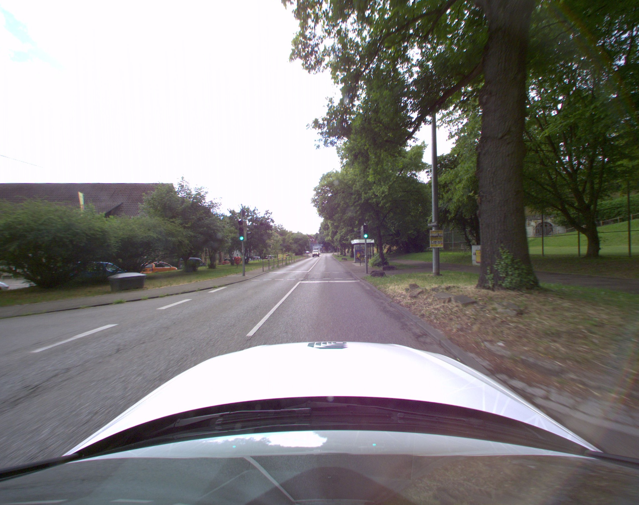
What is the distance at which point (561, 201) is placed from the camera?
14.0 metres

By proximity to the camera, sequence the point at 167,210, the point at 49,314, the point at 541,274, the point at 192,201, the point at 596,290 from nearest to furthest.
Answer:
the point at 596,290, the point at 49,314, the point at 541,274, the point at 167,210, the point at 192,201

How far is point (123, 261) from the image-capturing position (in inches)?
556

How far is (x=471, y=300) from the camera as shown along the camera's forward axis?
4.76m

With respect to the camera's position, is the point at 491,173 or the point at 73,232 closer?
the point at 491,173

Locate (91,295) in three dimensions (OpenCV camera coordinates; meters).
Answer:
(-8.84, 1.67, 9.09)

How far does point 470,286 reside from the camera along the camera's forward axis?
5973 mm

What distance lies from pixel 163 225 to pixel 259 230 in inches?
609

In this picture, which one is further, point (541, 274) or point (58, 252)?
point (541, 274)

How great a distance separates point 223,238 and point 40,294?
10.7 m

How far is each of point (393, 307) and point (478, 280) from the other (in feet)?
6.97

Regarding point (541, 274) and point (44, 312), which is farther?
point (541, 274)

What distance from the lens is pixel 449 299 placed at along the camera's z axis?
5.32 m

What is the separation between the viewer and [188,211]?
17.7 meters

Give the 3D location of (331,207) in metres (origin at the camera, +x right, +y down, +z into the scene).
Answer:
(0.64, -3.51, 19.41)

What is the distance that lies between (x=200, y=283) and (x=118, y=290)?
11.0ft

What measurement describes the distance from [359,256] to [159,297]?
22.5 meters

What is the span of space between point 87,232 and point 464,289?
13.4m

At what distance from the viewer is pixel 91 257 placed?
11.3 m

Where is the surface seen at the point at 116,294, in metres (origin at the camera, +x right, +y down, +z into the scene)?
(-8.16, 1.70, 9.42)

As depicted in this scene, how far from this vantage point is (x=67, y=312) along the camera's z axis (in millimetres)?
6912

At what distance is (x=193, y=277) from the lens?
1515 cm

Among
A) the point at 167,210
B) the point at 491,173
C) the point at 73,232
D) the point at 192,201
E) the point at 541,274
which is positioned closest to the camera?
the point at 491,173
